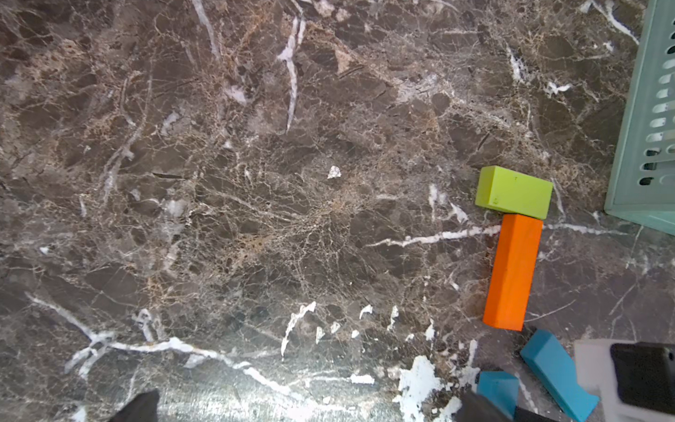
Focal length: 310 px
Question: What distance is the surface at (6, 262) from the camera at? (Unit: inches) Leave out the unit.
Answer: 6.5

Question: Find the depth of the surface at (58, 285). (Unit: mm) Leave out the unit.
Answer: 173

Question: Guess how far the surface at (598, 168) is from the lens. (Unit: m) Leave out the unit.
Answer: 0.322

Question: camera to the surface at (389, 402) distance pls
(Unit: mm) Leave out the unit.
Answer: 250

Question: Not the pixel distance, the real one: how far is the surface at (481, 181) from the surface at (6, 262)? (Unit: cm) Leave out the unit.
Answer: 33.2

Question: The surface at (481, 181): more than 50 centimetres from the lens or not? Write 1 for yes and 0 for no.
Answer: 0

